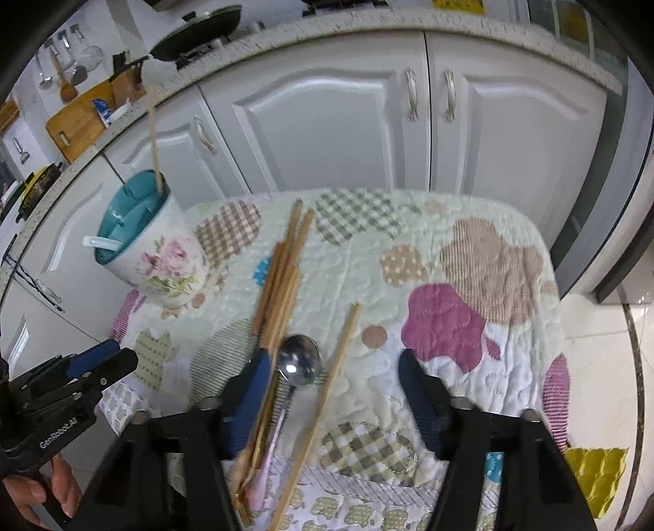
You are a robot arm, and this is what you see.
> how far is it the spot at pixel (x=257, y=441) to the metal spoon near (x=301, y=360)
a: 3.1 inches b: 6.0 inches
a
> how far is it the spot at pixel (x=395, y=369) to the single chopstick near (x=335, y=368)
a: 12.2 inches b: 3.5 inches c: 6.5 inches d: 1.8 inches
d
> how far is it the spot at pixel (x=259, y=96) to the quilted table cover near (x=470, y=229)
a: 17.5 inches b: 31.6 inches c: 57.1 inches
a
> how far is it the spot at pixel (x=289, y=235) to the spot at pixel (x=195, y=94)
a: 35.5 inches b: 16.6 inches
b
> how far is it the spot at pixel (x=470, y=126) to the spot at pixel (x=233, y=269)
a: 19.2 inches b: 9.1 inches
a
> depth from camera for the spot at pixel (x=289, y=235)
a: 21.5 inches b: 11.3 inches c: 5.9 inches d: 3.1 inches
b
> Checking: how far is the single chopstick near (x=335, y=368) from my camera right now?
a: 7.6 inches b: 4.4 inches
a
